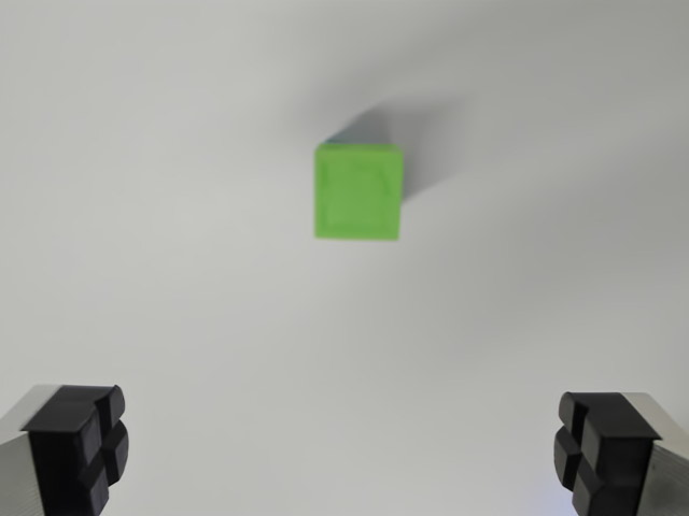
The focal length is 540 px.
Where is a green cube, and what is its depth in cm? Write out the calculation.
Position in the image: (357, 176)
Endpoints: (315, 190), (402, 192)
Size in the image = √((402 - 315)² + (192 - 190)²) = 87 px
Actual size ≈ 5.2 cm
Distance from the camera = focal length · actual size / size in the image = 540 · 5.2 / 87 = 32.3 cm
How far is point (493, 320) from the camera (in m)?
0.47
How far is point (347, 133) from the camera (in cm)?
42.3
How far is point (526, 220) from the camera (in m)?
0.44
